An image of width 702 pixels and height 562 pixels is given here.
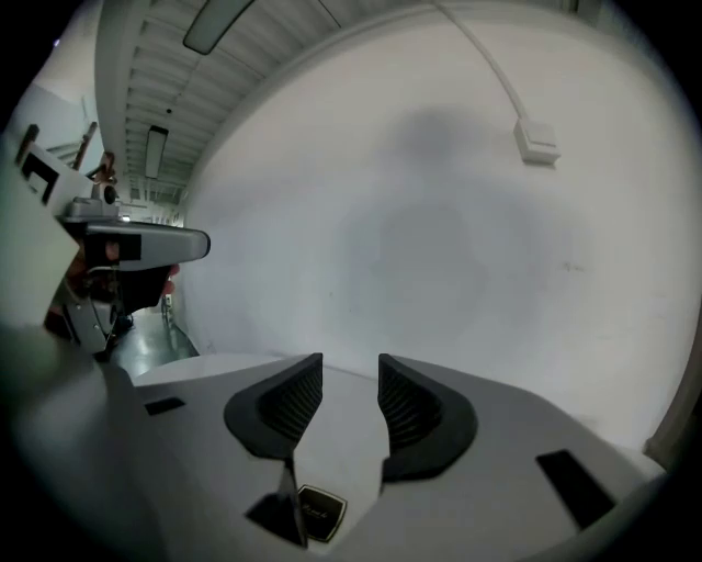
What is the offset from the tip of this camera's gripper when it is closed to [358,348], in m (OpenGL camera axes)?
(0.031, -0.166, -0.367)

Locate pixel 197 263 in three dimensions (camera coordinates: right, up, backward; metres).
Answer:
(-1.472, 0.111, -1.273)

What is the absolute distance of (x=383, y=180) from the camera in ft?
1.390

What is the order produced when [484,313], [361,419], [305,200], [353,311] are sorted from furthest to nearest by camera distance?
[305,200] → [353,311] → [484,313] → [361,419]

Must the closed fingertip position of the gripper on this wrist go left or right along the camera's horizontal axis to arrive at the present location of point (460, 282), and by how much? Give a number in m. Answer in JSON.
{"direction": "right", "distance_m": 0.262}

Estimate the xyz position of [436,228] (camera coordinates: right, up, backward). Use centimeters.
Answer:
(20.7, 11.2, -36.7)

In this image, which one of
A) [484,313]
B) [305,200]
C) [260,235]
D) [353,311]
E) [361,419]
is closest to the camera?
[361,419]

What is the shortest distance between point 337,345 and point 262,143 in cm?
109.8

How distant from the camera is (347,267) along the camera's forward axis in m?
0.487

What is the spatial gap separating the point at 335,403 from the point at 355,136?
763 mm

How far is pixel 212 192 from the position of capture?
1.126m

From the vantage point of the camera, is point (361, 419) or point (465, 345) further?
point (465, 345)

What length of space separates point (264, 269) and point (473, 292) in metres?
0.752

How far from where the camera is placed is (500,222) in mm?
293

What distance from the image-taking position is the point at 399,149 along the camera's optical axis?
395 mm

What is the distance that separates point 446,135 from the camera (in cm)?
32.9

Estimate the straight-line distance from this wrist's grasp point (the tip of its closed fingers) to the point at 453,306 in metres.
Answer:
0.351

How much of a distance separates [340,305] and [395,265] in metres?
0.205

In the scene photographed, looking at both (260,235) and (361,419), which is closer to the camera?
(361,419)

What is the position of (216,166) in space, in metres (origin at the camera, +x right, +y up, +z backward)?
(-1.255, 1.027, -1.138)

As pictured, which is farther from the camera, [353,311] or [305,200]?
[305,200]

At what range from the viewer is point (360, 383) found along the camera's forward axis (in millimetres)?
390

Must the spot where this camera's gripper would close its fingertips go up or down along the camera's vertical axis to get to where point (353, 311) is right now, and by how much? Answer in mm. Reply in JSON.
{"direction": "down", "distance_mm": 52}

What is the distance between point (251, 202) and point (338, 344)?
0.802 meters

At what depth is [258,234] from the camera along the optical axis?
2.338ft

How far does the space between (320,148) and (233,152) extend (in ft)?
3.365

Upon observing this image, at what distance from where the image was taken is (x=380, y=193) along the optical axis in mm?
430
